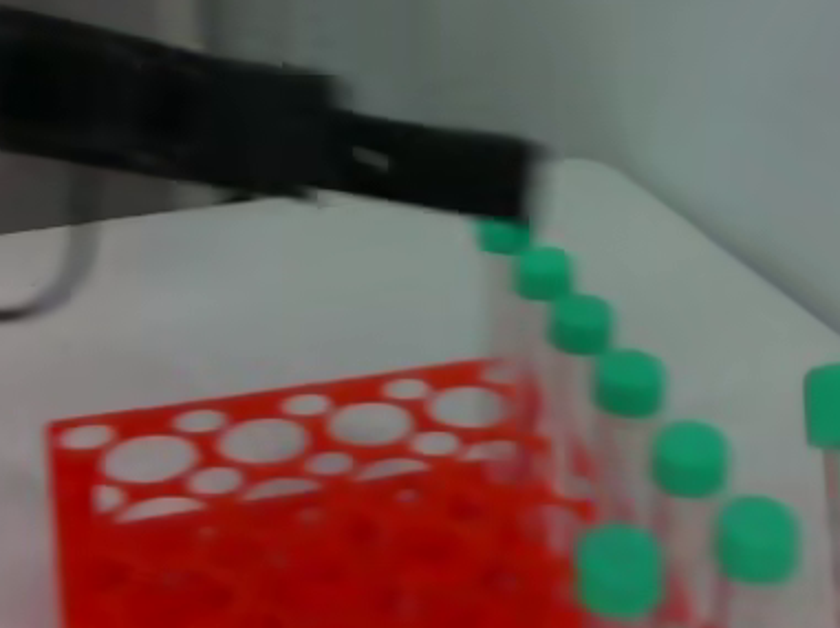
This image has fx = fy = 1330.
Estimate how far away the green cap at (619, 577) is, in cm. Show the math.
True size ~ 2.0 cm
Edge pixels: (619, 525), (619, 618)
Apparent size = 618 - 525 = 93 px
Depth = focal length * true size / apparent size = 1330 * 2.0 / 93 = 28.6 cm
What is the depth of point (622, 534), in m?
0.301
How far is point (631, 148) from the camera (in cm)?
75.2
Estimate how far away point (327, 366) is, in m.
0.544
